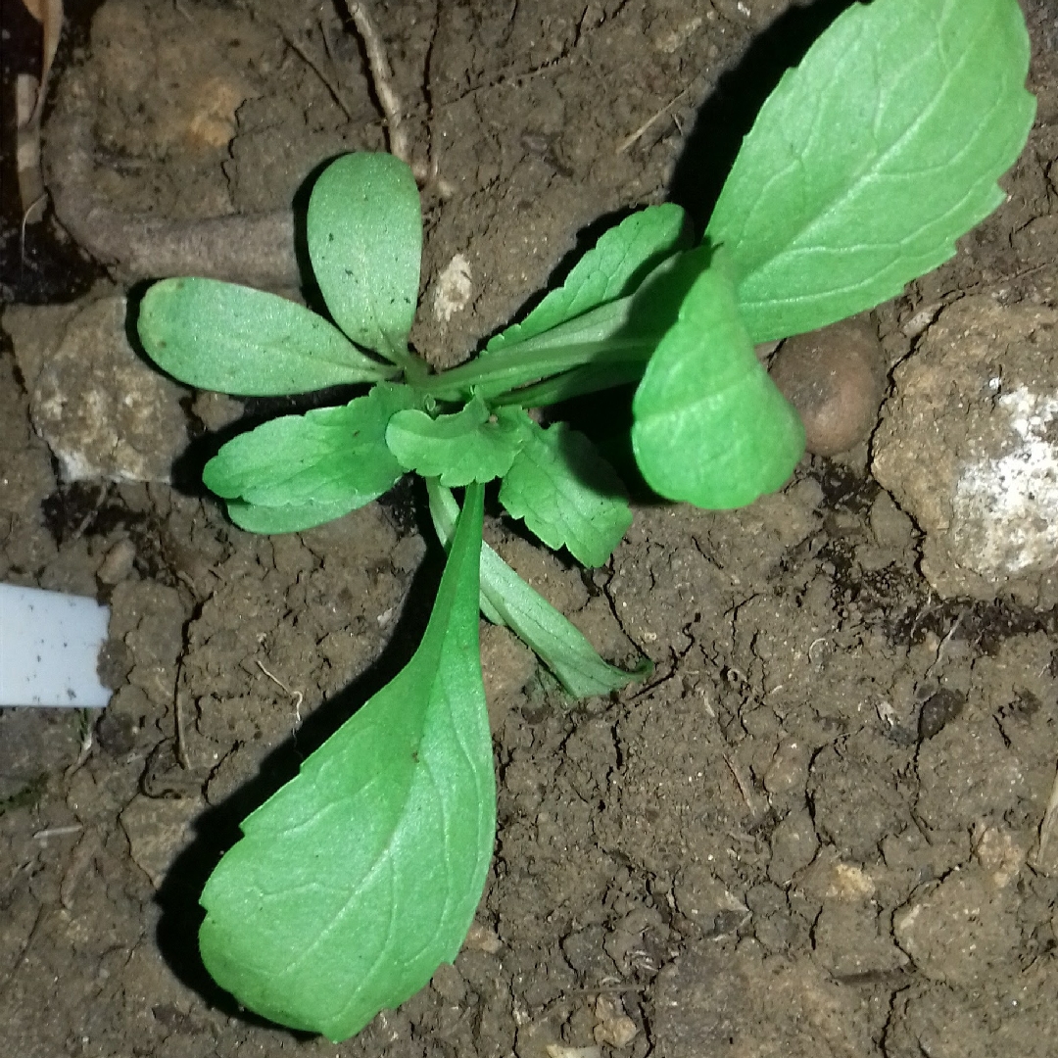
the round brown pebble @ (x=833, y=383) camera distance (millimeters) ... 160
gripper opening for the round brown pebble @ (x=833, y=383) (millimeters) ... 13
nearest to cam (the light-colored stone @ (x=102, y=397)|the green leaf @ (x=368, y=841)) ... green leaf
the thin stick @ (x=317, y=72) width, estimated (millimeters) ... 1
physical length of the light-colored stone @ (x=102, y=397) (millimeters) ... 24
